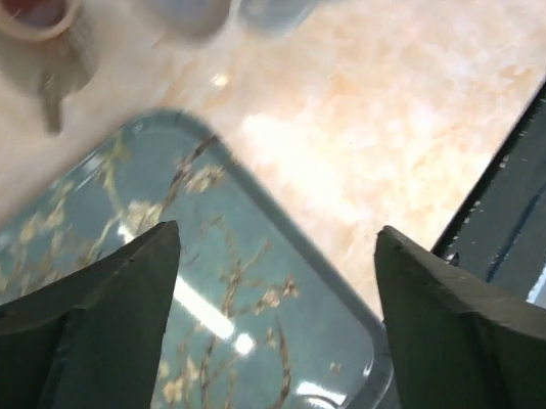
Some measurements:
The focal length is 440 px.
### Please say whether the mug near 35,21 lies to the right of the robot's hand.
No.

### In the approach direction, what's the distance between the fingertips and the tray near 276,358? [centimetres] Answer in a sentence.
Looking down the gripper's axis, the fingertips are behind the tray near 276,358 by 3.7 cm.

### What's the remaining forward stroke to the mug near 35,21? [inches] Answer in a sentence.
Depth-wise, along the approach, the mug near 35,21 lies in front of the fingers by 5.0 in.

